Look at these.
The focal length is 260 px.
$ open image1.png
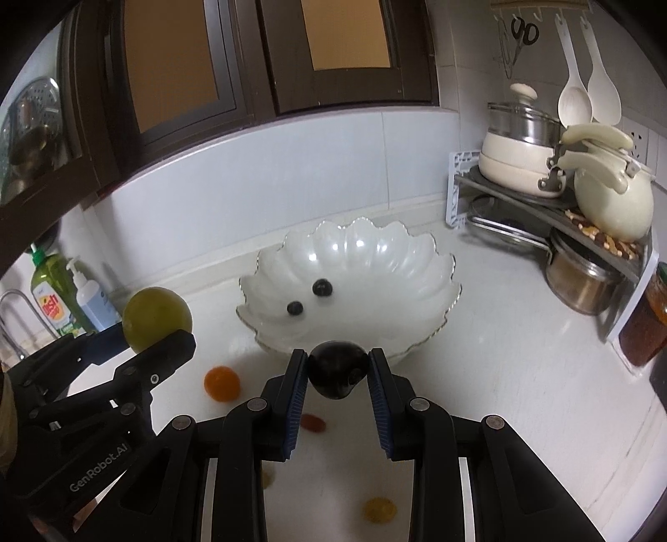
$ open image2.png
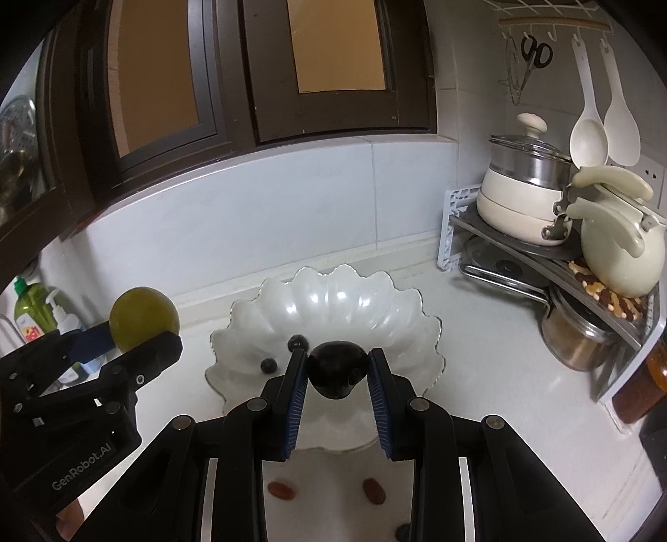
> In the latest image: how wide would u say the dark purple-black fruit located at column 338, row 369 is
Approx. 2.6 centimetres.
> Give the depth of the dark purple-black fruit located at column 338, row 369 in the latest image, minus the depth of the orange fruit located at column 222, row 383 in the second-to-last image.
-14.8 centimetres.
